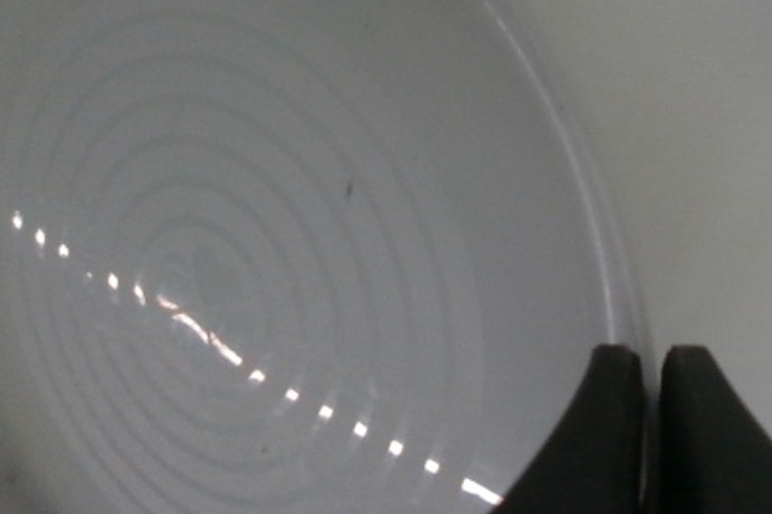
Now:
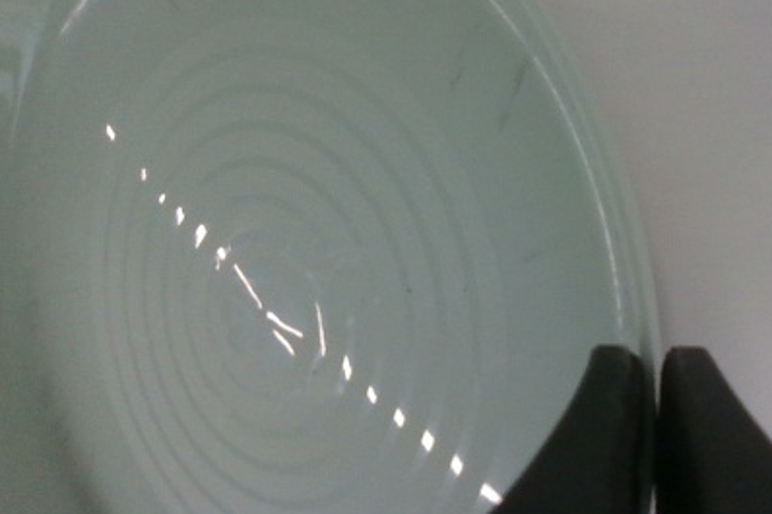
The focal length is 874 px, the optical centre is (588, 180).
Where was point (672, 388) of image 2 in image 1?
on the gripper
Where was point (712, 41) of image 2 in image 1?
out of view
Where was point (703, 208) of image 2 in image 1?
out of view
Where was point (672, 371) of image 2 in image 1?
on the gripper
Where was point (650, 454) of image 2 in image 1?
on the gripper
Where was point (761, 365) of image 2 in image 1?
out of view
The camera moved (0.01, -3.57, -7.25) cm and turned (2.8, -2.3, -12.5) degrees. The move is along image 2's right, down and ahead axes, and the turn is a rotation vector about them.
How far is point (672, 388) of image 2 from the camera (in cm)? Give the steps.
In image 1: it moves with the camera, so can't triangulate
Depth ≈ 10.2 cm
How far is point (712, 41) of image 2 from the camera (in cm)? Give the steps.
In image 1: out of view, so can't triangulate
Depth ≈ 22.8 cm
